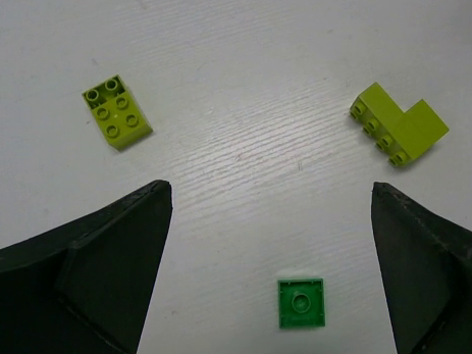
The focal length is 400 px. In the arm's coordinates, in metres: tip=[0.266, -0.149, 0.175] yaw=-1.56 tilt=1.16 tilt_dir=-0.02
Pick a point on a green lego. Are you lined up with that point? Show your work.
Green lego: pixel (122, 123)
Spot straight below the gripper: (262, 225)
Error right in the picture ≈ -0.106 m
Error up in the picture ≈ 0.072 m
Picture right, in the arm's axes = (cos(yaw), sin(yaw)) = (cos(-1.56), sin(-1.56)) = (0.011, -1.000)
Picture up, in the arm's axes = (-sin(yaw), cos(yaw)) = (1.000, 0.011)
Move = error right × picture right + error up × picture up = -0.106 × (0.011, -1.000) + 0.072 × (1.000, 0.011) = (0.071, 0.107) m
Goal = tip + move = (0.266, -0.149) + (0.071, 0.107) = (0.337, -0.042) m
Length of the move = √(0.071² + 0.107²) = 0.128 m
Lined up (within 0.02 m)? 0.128 ≥ 0.02, so no
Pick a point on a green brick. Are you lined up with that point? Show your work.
Green brick: pixel (404, 136)
Spot straight below the gripper: (262, 225)
Error right in the picture ≈ 0.104 m
Error up in the picture ≈ 0.064 m
Picture right, in the arm's axes = (cos(yaw), sin(yaw)) = (cos(-1.56), sin(-1.56)) = (0.011, -1.000)
Picture up, in the arm's axes = (-sin(yaw), cos(yaw)) = (1.000, 0.011)
Move = error right × picture right + error up × picture up = 0.104 × (0.011, -1.000) + 0.064 × (1.000, 0.011) = (0.065, -0.103) m
Goal = tip + move = (0.266, -0.149) + (0.065, -0.103) = (0.331, -0.252) m
Length of the move = √(0.065² + (-0.103)²) = 0.122 m
Lined up (within 0.02 m)? 0.122 ≥ 0.02, so no
